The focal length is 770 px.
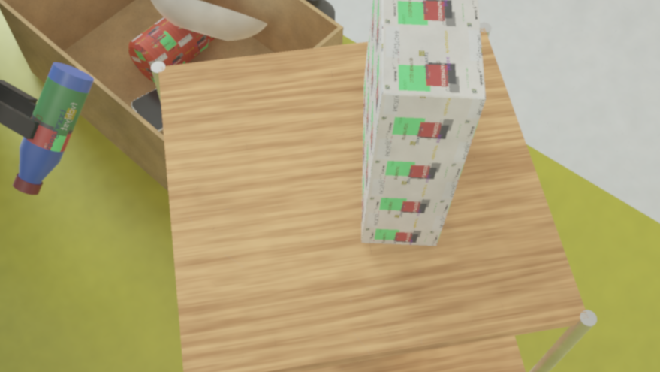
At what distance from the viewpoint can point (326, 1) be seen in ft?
3.833

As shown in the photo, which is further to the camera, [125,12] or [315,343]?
[125,12]

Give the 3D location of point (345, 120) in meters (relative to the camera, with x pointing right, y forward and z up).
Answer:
(0.015, 0.718, 0.061)

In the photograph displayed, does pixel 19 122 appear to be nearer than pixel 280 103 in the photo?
No

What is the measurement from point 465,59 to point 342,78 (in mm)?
268

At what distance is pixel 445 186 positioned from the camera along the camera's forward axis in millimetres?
566

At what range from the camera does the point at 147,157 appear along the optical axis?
1.091 m

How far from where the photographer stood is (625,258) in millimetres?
1101

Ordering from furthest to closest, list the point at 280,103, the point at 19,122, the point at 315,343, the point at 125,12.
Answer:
the point at 125,12 > the point at 19,122 > the point at 280,103 > the point at 315,343

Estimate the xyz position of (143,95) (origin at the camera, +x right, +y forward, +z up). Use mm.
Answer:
(-298, 1220, 145)

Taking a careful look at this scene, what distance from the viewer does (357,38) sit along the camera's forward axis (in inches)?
85.00

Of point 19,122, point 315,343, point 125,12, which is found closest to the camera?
point 315,343

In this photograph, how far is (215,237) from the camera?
0.655 meters

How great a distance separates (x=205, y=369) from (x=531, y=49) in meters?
1.771

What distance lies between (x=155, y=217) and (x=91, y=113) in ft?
0.612

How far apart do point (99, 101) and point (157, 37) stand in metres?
0.163

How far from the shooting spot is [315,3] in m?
1.141

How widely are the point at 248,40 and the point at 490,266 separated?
0.756 metres

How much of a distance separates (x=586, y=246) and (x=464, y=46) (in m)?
0.703

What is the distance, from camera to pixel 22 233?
1.098 m

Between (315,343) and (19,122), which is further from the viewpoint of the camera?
(19,122)

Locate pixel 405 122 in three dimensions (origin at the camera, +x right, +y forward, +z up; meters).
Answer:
(0.049, 0.497, 0.041)

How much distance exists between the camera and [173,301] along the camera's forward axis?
1053 millimetres
